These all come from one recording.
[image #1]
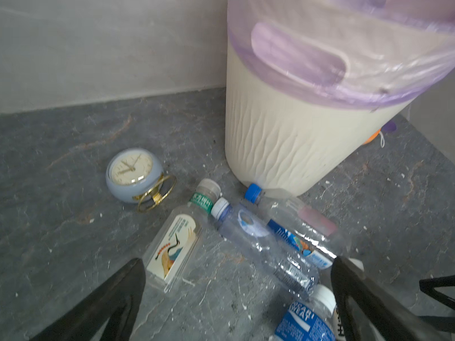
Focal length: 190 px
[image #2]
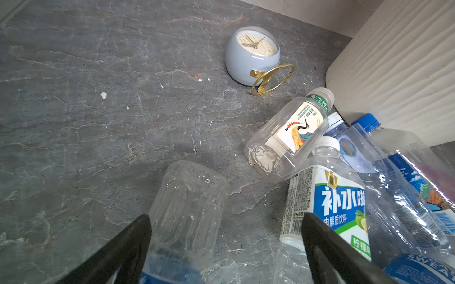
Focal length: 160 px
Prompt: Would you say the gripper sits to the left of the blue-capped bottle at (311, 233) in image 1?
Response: yes

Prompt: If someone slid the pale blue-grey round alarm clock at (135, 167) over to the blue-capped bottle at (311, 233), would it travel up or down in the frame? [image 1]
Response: down

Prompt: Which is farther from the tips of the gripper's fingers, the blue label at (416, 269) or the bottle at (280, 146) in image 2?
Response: blue label

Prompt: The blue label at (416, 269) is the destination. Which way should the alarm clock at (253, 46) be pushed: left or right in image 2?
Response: right

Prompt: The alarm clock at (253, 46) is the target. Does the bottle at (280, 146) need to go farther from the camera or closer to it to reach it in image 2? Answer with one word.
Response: farther

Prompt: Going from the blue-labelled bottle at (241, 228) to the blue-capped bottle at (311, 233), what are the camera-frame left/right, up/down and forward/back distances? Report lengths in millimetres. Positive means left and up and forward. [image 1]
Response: (-106, -9, 3)

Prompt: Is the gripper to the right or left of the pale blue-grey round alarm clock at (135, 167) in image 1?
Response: right

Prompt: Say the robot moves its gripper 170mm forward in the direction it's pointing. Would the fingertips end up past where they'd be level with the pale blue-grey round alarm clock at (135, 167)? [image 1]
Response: no

